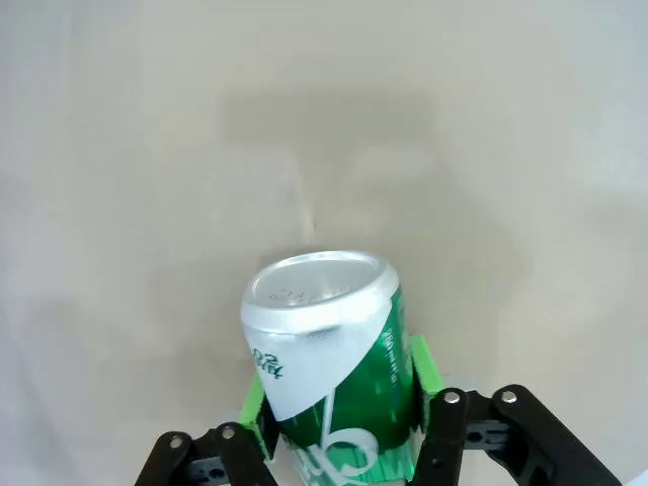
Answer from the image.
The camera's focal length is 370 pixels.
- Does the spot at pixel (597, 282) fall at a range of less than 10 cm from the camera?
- no
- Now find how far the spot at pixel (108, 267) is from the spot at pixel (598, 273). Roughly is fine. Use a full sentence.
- A straight line from the spot at pixel (598, 273) to the spot at pixel (108, 267) would be 24 cm long.
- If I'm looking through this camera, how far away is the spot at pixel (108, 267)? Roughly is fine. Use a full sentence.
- The camera depth at the spot at pixel (108, 267) is 14 cm.
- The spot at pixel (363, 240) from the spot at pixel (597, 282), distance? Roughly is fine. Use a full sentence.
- The distance from the spot at pixel (363, 240) to the spot at pixel (597, 282) is 13 cm.
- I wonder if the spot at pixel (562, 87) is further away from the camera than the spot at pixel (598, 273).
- no
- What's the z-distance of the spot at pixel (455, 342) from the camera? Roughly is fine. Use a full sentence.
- The estimated depth of the spot at pixel (455, 342) from the camera is 16 cm.
